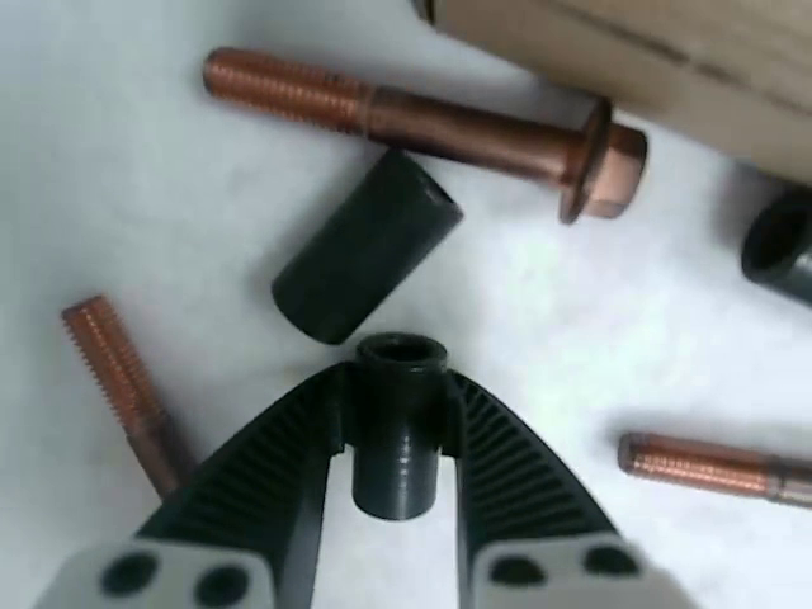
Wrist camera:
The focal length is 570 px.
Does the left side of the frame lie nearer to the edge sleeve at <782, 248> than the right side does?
no

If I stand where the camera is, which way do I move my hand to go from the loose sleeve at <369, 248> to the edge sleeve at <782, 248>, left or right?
right

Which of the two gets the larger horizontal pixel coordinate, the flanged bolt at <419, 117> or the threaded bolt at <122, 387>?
the flanged bolt

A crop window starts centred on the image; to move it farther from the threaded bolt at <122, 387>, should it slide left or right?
right

